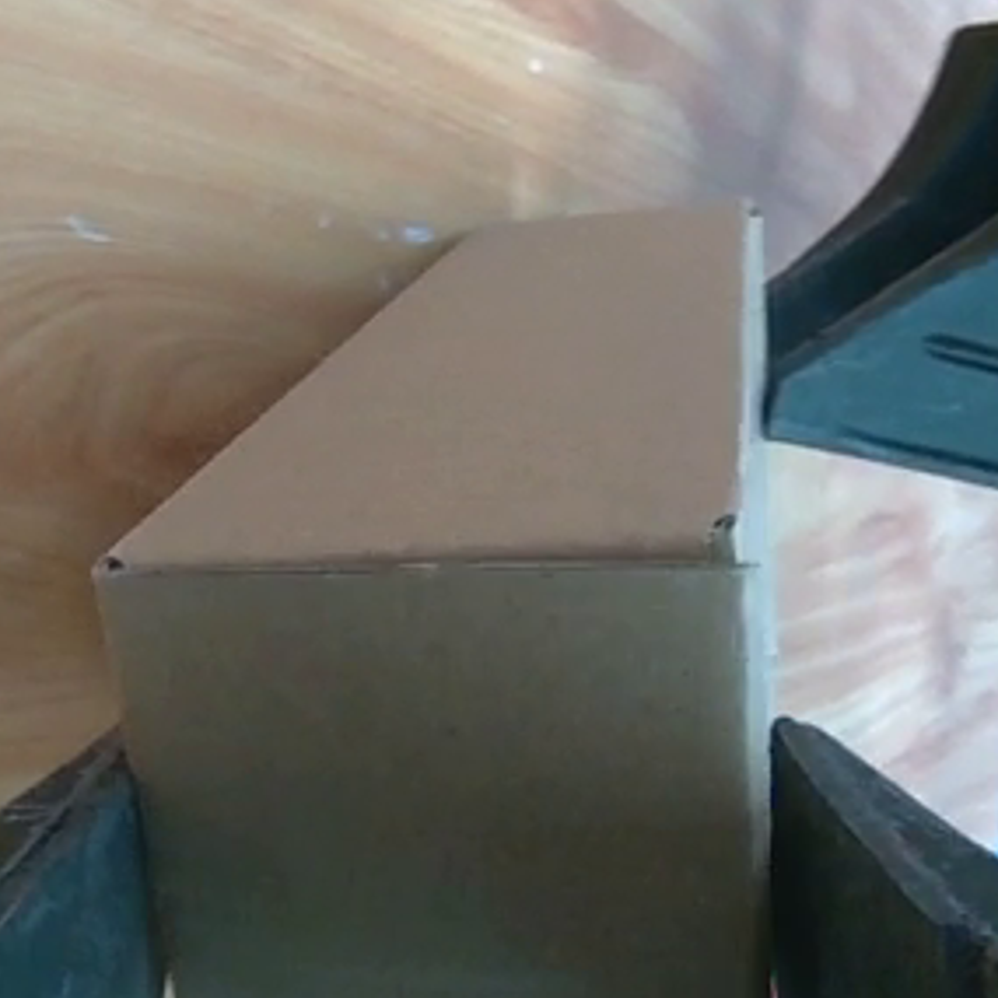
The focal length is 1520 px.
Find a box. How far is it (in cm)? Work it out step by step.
Position in the image: (439, 611)
Edge pixels: (146, 811), (766, 797)
Apparent size = sqrt((766 - 146)**2 + (811 - 797)**2) = 620 px
True size ~ 5.0 cm
Distance = focal length * true size / apparent size = 1520 * 5.0 / 620 = 12.3 cm
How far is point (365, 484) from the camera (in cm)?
13.2
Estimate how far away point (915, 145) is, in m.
0.339
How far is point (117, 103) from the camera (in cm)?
20.1
